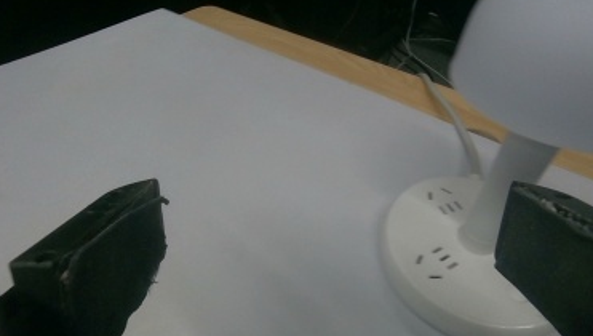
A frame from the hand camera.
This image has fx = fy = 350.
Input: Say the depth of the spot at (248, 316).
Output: 22.1cm
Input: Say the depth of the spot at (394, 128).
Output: 35.4cm
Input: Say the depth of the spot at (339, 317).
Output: 21.8cm
